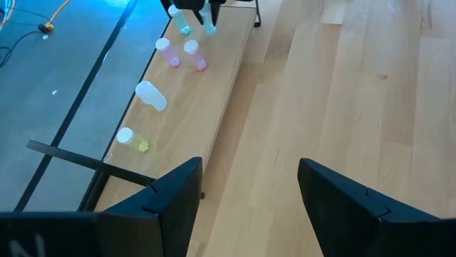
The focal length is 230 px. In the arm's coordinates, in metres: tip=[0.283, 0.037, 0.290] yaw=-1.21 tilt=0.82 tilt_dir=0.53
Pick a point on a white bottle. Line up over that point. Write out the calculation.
White bottle: pixel (150, 95)
Going straight down, the gripper lands at: (270, 221)
Offset right in the image ≈ -0.189 m
Offset up in the image ≈ 0.199 m
Image right, in the arm's axes = (cos(yaw), sin(yaw)) = (cos(-1.21), sin(-1.21)) = (0.353, -0.936)
Image up, in the arm's axes = (-sin(yaw), cos(yaw)) = (0.936, 0.353)
Move = offset right · image right + offset up · image up = -0.189 · (0.353, -0.936) + 0.199 · (0.936, 0.353) = (0.120, 0.247) m
New position = tip + move = (0.283, 0.037) + (0.120, 0.247) = (0.403, 0.284) m
Length of the move = √(0.120² + 0.247²) = 0.275 m
Lined up before moving (within 0.02 m)? 0.275 ≥ 0.02, so no
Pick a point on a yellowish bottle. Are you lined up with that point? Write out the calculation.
Yellowish bottle: pixel (132, 139)
Going straight down, the gripper lands at: (270, 221)
Offset right in the image ≈ -0.211 m
Offset up in the image ≈ 0.120 m
Image right, in the arm's axes = (cos(yaw), sin(yaw)) = (cos(-1.21), sin(-1.21)) = (0.353, -0.936)
Image up, in the arm's axes = (-sin(yaw), cos(yaw)) = (0.936, 0.353)
Move = offset right · image right + offset up · image up = -0.211 · (0.353, -0.936) + 0.120 · (0.936, 0.353) = (0.038, 0.240) m
New position = tip + move = (0.283, 0.037) + (0.038, 0.240) = (0.321, 0.277) m
Length of the move = √(0.038² + 0.240²) = 0.243 m
Lined up (within 0.02 m)? 0.243 ≥ 0.02, so no
